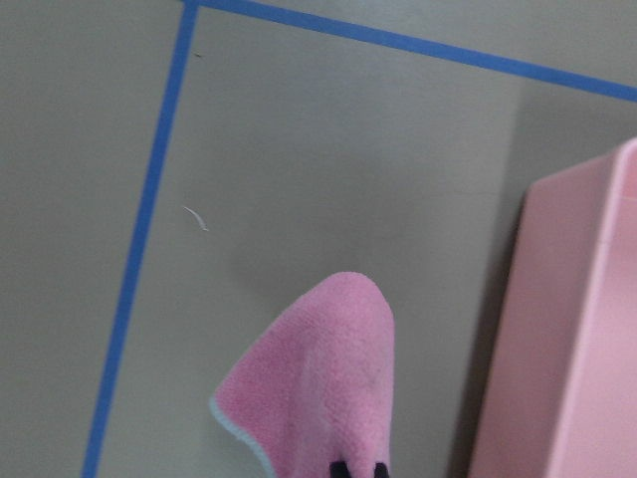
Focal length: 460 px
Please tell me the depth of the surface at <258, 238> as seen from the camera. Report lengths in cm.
Estimated at 31.5 cm.
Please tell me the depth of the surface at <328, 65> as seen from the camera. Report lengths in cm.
Estimated at 31.4 cm.
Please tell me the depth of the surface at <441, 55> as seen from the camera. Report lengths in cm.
Estimated at 31.6 cm.
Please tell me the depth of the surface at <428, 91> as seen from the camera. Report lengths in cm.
Estimated at 31.8 cm.
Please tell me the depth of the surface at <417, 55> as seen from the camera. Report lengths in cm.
Estimated at 31.7 cm.
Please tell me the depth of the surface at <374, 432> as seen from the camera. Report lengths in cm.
Estimated at 17.4 cm.
